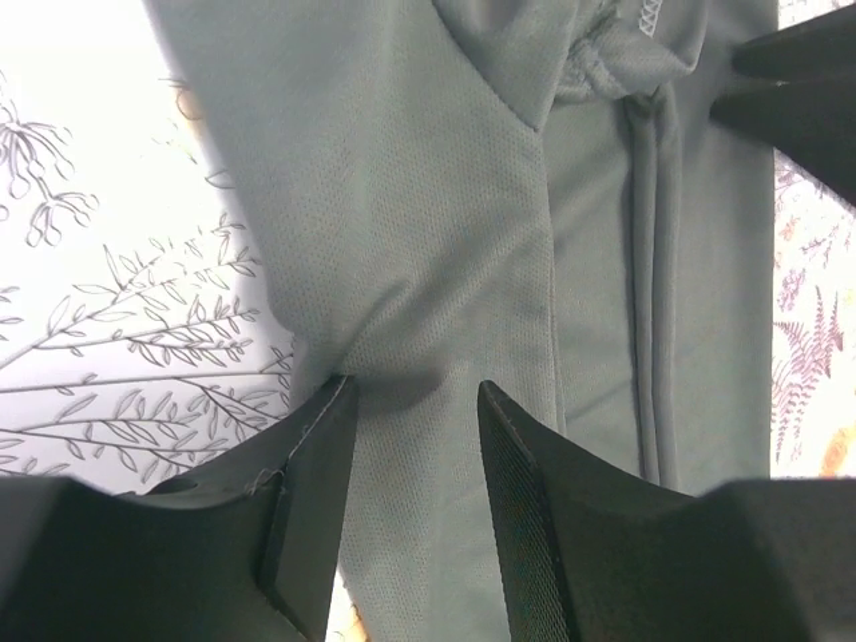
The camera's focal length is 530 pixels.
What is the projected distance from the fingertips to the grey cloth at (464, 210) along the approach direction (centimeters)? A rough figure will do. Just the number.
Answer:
4
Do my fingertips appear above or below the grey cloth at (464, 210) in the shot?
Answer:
below
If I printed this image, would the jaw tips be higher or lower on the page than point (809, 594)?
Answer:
higher
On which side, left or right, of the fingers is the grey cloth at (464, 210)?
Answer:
right
